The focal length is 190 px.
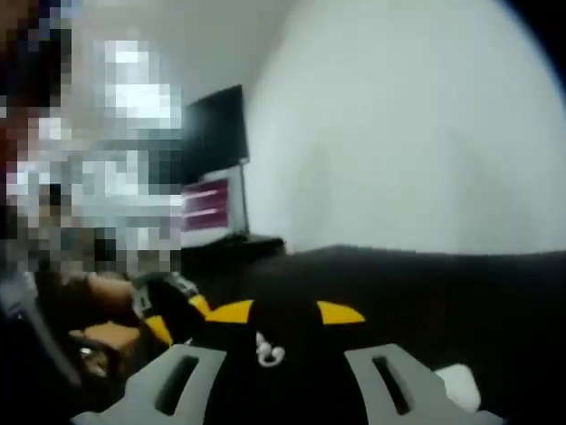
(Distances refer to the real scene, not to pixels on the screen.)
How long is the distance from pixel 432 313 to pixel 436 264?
223 millimetres

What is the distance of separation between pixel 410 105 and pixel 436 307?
53.2cm

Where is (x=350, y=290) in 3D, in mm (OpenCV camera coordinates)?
(125, 144, 318)

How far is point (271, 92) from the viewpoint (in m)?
1.35

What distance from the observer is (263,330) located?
0.732ft

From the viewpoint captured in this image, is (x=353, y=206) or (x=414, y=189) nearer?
(x=414, y=189)

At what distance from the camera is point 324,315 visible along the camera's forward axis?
88 mm

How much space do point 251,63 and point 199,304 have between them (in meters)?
2.01

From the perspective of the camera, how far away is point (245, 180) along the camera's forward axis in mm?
2525

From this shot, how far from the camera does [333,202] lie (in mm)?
874

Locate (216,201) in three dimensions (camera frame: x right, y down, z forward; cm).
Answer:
(-28.3, -4.7, 78.9)

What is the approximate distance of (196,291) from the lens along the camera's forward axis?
23.4 cm

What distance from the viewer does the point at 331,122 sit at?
78.4 cm

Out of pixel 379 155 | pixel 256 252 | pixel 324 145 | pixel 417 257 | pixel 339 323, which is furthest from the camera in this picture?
pixel 256 252

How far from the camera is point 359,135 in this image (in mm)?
644

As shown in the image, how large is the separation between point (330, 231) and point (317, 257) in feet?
1.01

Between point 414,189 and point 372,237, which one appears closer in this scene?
point 414,189
